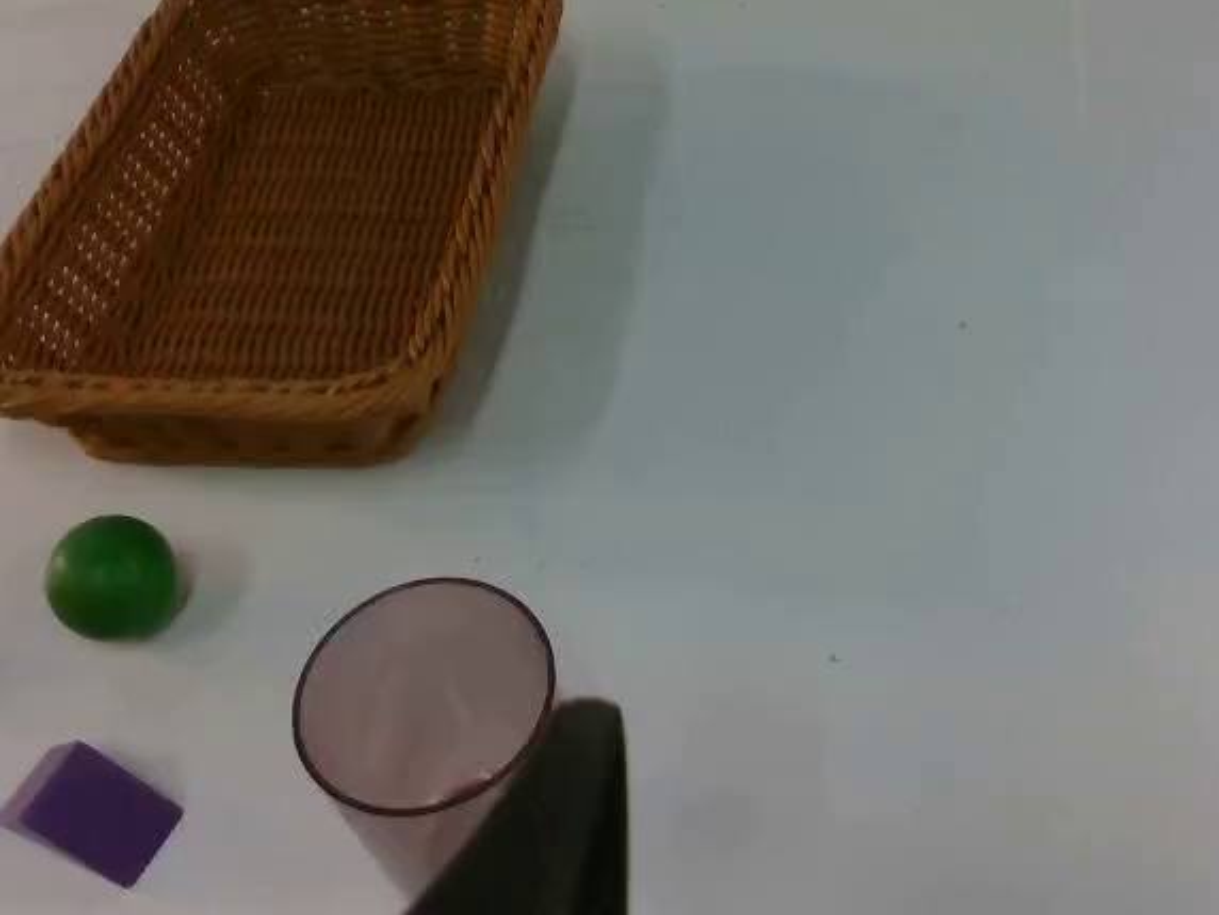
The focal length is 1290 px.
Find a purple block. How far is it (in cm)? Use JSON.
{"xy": [90, 813], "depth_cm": 41.3}
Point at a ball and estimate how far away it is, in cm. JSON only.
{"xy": [114, 576], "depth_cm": 45.3}
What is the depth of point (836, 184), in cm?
60.8
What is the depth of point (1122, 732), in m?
0.422
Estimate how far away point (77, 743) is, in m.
0.418
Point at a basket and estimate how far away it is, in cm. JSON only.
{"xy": [214, 399], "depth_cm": 45.8}
